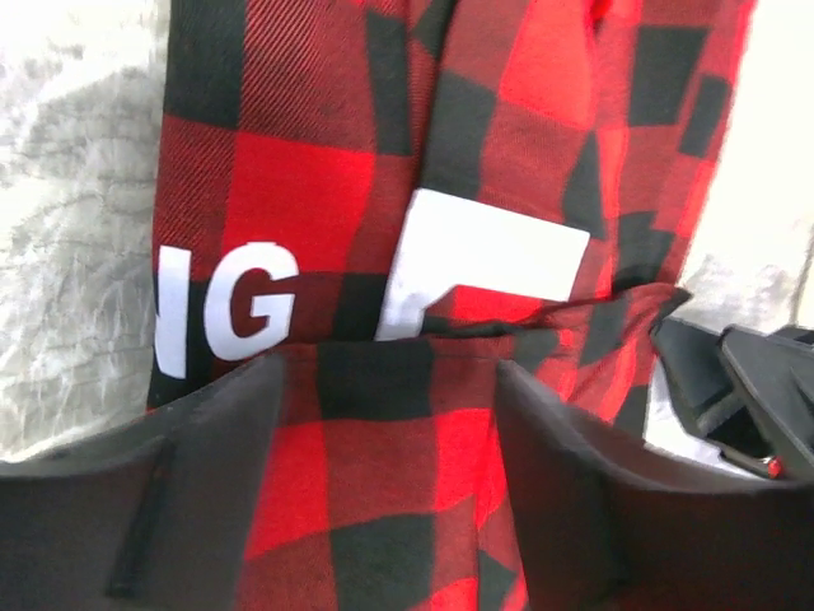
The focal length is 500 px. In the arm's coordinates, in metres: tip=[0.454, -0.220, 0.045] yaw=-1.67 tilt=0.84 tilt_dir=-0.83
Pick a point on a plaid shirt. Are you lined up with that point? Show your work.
Plaid shirt: pixel (323, 120)
Spot straight below the gripper: (381, 365)
Offset right in the image: about -0.014 m
Offset up in the image: about 0.069 m
Image right, in the arm's axes = (cos(yaw), sin(yaw)) = (cos(-1.67), sin(-1.67)) = (-0.099, -0.995)
Image up, in the arm's axes = (-sin(yaw), cos(yaw)) = (0.995, -0.099)
Move = offset right * image right + offset up * image up = -0.014 * (-0.099, -0.995) + 0.069 * (0.995, -0.099) = (0.070, 0.007) m
Target = tip + move = (0.454, -0.220) + (0.070, 0.007) = (0.524, -0.213) m
Length of the move = sqrt(0.070^2 + 0.007^2) = 0.070 m
Lined up (within 0.02 m)? 0.070 >= 0.02, so no
